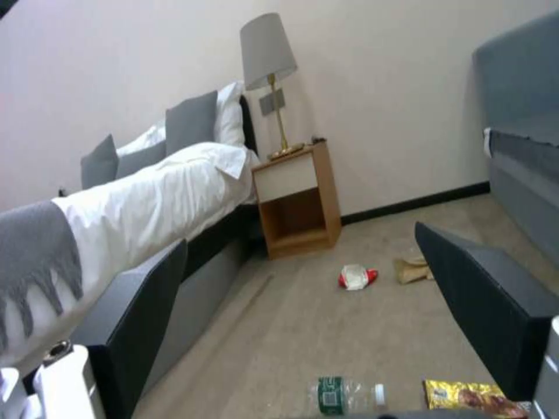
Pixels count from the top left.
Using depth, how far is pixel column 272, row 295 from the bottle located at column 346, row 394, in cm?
Just about 68 centimeters.

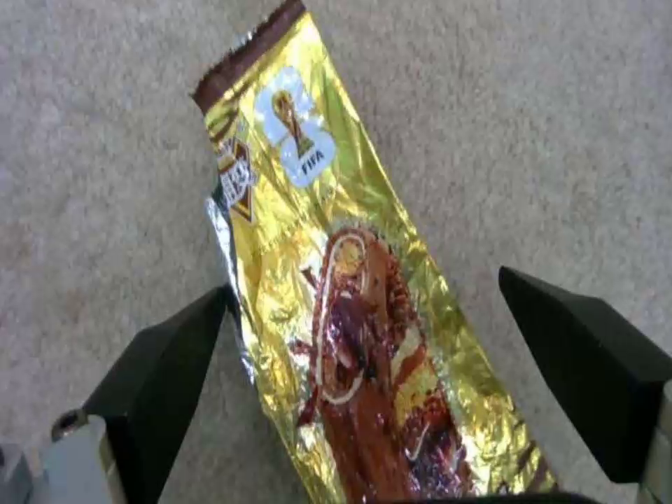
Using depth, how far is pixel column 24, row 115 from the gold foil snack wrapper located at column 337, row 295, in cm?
Just about 13 centimeters.

